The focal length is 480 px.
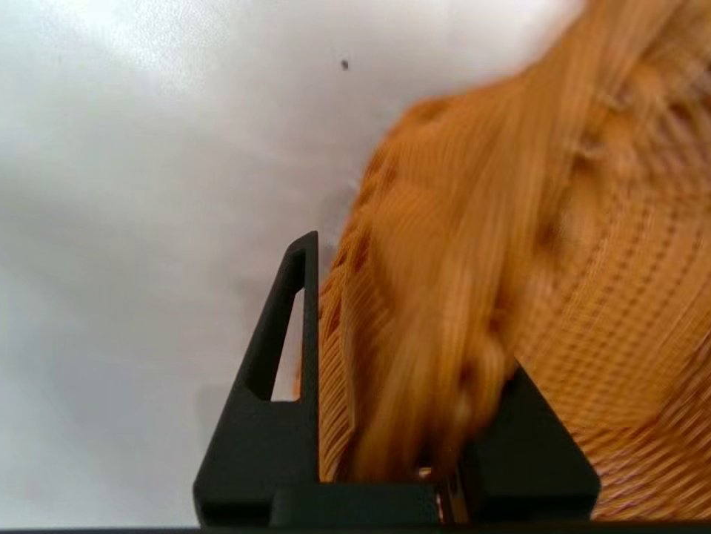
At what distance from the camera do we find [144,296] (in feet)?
0.430

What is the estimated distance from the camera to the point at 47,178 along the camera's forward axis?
0.362 ft

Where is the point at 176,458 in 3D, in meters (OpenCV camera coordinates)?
(-0.059, 0.063, 0.154)

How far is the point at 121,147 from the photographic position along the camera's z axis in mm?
116

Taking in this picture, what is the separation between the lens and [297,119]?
134 millimetres

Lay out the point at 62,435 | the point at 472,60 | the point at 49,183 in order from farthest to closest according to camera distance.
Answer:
the point at 472,60
the point at 62,435
the point at 49,183

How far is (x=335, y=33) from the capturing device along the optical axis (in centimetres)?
13.1

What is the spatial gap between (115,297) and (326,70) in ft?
0.280

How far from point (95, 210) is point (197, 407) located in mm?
70

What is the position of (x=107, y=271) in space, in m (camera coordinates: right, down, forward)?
(-0.066, 0.001, 0.124)

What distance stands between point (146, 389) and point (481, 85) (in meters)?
0.144

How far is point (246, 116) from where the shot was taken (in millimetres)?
128

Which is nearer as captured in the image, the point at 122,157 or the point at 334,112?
the point at 122,157

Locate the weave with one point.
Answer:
(592, 260)

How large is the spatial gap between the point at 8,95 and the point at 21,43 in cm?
1.2

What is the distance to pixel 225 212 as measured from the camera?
0.439ft

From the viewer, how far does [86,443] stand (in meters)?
0.138

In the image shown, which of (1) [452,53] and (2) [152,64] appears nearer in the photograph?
(2) [152,64]
